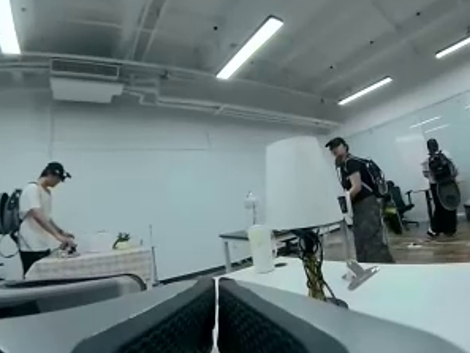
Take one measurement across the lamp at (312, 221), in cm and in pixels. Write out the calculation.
True size ~ 12.8 cm
Edge pixels: (268, 224), (339, 220)
Size in the image = sqrt((339 - 268)**2 + (224 - 220)**2) = 71 px
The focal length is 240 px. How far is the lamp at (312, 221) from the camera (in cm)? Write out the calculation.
Depth = focal length * true size / size in the image = 240 * 12.8 / 71 = 43.3 cm
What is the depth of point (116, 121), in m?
3.316
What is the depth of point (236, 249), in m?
3.845
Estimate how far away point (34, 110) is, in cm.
275.4
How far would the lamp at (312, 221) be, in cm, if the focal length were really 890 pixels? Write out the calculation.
Depth = focal length * true size / size in the image = 890 * 12.8 / 71 = 160.5 cm
